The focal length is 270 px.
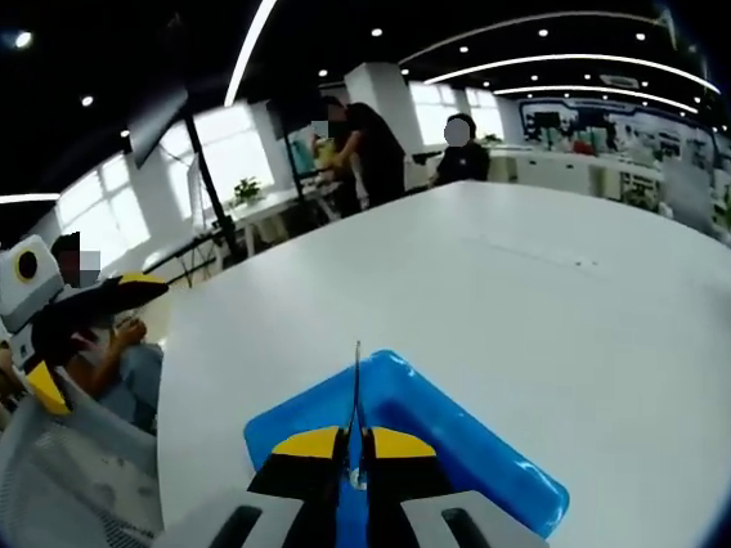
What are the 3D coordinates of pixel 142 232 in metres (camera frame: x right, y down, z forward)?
(-3.185, -0.684, 2.908)

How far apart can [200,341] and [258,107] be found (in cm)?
431.0

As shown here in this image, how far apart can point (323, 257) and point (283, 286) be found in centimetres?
12.1

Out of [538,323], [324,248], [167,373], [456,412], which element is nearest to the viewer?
[456,412]

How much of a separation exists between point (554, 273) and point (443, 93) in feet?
18.144

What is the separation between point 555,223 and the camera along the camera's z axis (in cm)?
48.7

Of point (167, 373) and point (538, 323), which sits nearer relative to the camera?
point (538, 323)

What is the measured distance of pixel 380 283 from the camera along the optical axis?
0.409 meters

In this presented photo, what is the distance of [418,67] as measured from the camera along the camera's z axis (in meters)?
3.609

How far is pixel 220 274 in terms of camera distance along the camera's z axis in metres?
0.673

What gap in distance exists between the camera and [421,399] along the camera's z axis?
163 millimetres

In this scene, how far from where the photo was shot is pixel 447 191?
949 millimetres

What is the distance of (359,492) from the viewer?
13.9cm

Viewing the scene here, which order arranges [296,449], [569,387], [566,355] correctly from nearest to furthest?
1. [296,449]
2. [569,387]
3. [566,355]

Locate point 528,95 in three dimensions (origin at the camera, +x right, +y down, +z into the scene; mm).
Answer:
(3834, -4257, 4495)

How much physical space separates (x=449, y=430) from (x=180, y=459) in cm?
24.6

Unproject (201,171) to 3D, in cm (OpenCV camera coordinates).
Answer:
(-54.9, -36.1, 75.7)

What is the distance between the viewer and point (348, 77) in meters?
3.214

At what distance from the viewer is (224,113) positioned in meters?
3.175

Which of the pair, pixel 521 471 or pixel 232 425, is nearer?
pixel 521 471

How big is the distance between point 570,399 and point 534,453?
0.199 ft

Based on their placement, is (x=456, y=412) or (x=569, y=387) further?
(x=569, y=387)

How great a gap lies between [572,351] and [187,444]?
15.49 inches
